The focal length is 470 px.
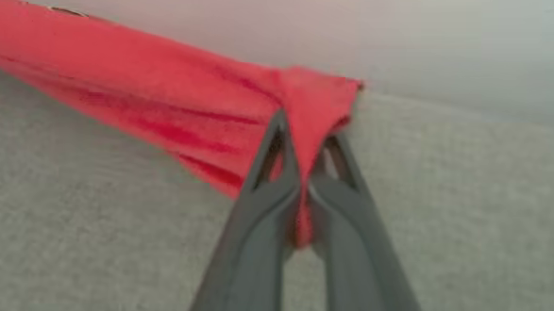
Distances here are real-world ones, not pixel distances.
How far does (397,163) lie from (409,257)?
4.3cm

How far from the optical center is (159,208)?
19.0cm

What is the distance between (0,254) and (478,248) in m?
0.18

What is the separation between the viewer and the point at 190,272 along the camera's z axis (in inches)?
6.81

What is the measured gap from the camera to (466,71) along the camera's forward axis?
0.34 metres

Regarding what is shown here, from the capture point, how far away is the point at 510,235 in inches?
7.07

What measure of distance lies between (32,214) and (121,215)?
0.04 metres

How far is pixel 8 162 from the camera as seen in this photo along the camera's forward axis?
0.680 feet

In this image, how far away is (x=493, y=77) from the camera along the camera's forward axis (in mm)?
343

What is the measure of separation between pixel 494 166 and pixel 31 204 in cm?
19.3

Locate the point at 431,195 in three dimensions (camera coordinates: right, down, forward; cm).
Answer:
(6.4, 1.6, 19.0)

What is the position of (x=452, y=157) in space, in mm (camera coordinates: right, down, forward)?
(77, 1, 201)

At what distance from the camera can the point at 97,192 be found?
196 millimetres

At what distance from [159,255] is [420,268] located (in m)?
0.10

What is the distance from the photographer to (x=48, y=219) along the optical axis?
0.618 feet

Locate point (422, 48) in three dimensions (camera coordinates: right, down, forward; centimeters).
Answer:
(11.0, -8.1, 33.9)

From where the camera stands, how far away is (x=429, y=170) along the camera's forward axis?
198 mm
